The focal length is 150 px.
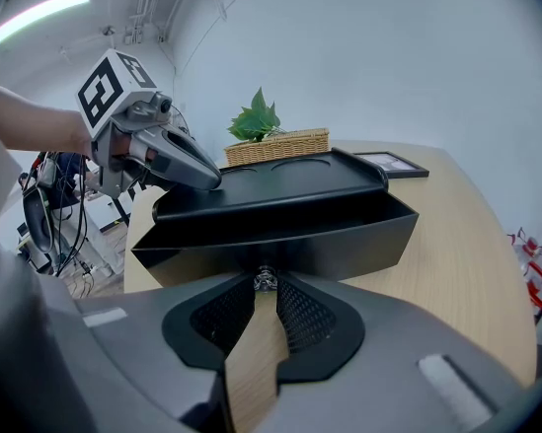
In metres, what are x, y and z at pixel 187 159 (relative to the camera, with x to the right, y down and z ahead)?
(-0.088, -0.058, 0.136)

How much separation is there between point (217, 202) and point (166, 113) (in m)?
0.140

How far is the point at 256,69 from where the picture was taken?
32.07 inches

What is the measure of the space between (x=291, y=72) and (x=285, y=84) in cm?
8.8

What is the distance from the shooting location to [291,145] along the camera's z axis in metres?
0.349

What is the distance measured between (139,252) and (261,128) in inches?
16.47

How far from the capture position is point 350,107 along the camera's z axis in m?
0.600

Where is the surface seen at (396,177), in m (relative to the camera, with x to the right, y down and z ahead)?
(0.275, -0.080, 0.263)

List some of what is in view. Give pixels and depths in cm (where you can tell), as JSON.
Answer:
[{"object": "small metal knob", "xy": [265, 277], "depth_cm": 11.1}, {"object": "drawer", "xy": [277, 238]}]

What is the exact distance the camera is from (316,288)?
0.078 m

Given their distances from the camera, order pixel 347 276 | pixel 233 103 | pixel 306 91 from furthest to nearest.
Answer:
pixel 233 103 > pixel 306 91 > pixel 347 276

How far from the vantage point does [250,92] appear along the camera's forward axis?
97.5 centimetres

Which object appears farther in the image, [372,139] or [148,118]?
[372,139]

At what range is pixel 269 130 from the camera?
40.5cm

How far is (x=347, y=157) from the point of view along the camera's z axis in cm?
17.9

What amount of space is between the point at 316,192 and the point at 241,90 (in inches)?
56.34

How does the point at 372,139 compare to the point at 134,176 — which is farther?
the point at 372,139

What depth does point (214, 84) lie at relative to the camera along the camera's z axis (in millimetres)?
1195
